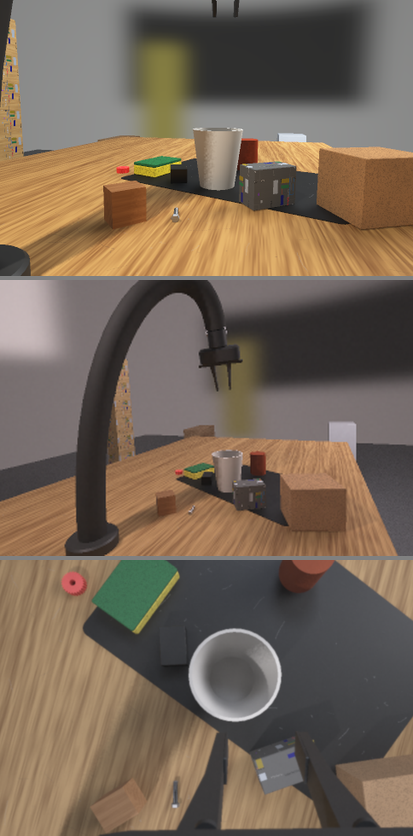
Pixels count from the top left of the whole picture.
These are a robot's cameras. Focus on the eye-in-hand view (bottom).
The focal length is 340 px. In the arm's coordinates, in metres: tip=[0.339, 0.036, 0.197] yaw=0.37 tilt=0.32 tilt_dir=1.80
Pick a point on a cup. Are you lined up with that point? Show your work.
Cup: pixel (234, 674)
Spot straight below the gripper: (238, 714)
Gap right in the picture ≈ 0.000 m
Gap up in the picture ≈ 0.044 m
Picture right, in the arm's axes = (cos(yaw), sin(yaw)) = (cos(0.37), sin(0.37)) = (0.932, 0.362)
Picture up, in the arm's axes = (-sin(yaw), cos(yaw)) = (-0.362, 0.932)
Move = gap right * picture right + gap up * picture up = 0.000 * (0.932, 0.362) + 0.044 * (-0.362, 0.932) = (-0.016, 0.041) m
Target = tip + move = (0.339, 0.036) + (-0.016, 0.041) = (0.323, 0.077) m
Length of the move = sqrt((-0.016)^2 + 0.041^2) = 0.044 m
Lined up (within 0.02 m)? 0.044 >= 0.02, so no
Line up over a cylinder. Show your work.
Cylinder: pixel (304, 569)
Spot straight below the gripper: (238, 714)
Gap right in the picture ≈ 0.072 m
Gap up in the picture ≈ 0.152 m
Picture right, in the arm's axes = (cos(yaw), sin(yaw)) = (cos(0.37), sin(0.37)) = (0.932, 0.362)
Picture up, in the arm's axes = (-sin(yaw), cos(yaw)) = (-0.362, 0.932)
Move = gap right * picture right + gap up * picture up = 0.072 * (0.932, 0.362) + 0.152 * (-0.362, 0.932) = (0.012, 0.168) m
Target = tip + move = (0.339, 0.036) + (0.012, 0.168) = (0.351, 0.204) m
Length of the move = sqrt(0.012^2 + 0.168^2) = 0.168 m
Already lined up (within 0.02 m)? 0.168 >= 0.02, so no
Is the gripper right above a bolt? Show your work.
Bolt: pixel (174, 795)
Spot straight below the gripper: (238, 714)
Gap right in the picture ≈ -0.075 m
Gap up in the picture ≈ -0.104 m
Picture right, in the arm's axes = (cos(yaw), sin(yaw)) = (cos(0.37), sin(0.37)) = (0.932, 0.362)
Picture up, in the arm's axes = (-sin(yaw), cos(yaw)) = (-0.362, 0.932)
Move = gap right * picture right + gap up * picture up = -0.075 * (0.932, 0.362) + (-0.104) * (-0.362, 0.932) = (-0.032, -0.124) m
Target = tip + move = (0.339, 0.036) + (-0.032, -0.124) = (0.307, -0.088) m
Length of the move = sqrt((-0.032)^2 + (-0.124)^2) = 0.128 m
Lined up (within 0.02 m)? 0.128 >= 0.02, so no
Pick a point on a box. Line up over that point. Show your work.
Box: pixel (276, 766)
Spot straight below the gripper: (238, 714)
Gap right in the picture ≈ 0.043 m
Gap up in the picture ≈ -0.058 m
Picture right, in the arm's axes = (cos(yaw), sin(yaw)) = (cos(0.37), sin(0.37)) = (0.932, 0.362)
Picture up, in the arm's axes = (-sin(yaw), cos(yaw)) = (-0.362, 0.932)
Move = gap right * picture right + gap up * picture up = 0.043 * (0.932, 0.362) + (-0.058) * (-0.362, 0.932) = (0.061, -0.038) m
Target = tip + move = (0.339, 0.036) + (0.061, -0.038) = (0.400, -0.002) m
Length of the move = sqrt(0.061^2 + (-0.038)^2) = 0.072 m
Already lined up (within 0.02 m)? 0.072 >= 0.02, so no
